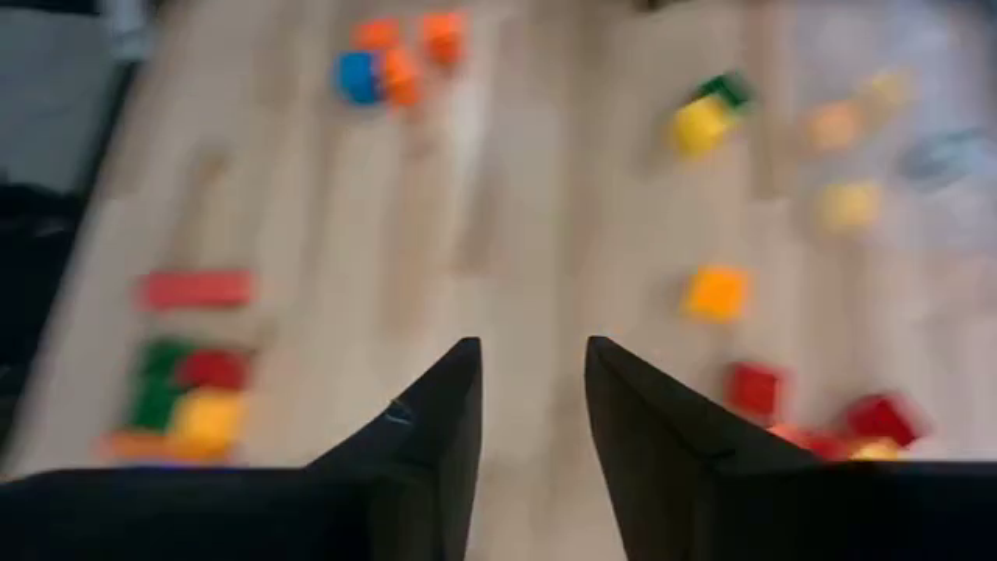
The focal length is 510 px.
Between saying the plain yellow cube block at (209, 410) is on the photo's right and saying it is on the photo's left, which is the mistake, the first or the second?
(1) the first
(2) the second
1
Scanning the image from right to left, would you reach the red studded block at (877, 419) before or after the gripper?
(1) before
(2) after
1
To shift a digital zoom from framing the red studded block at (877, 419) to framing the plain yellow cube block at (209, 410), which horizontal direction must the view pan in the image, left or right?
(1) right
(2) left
2
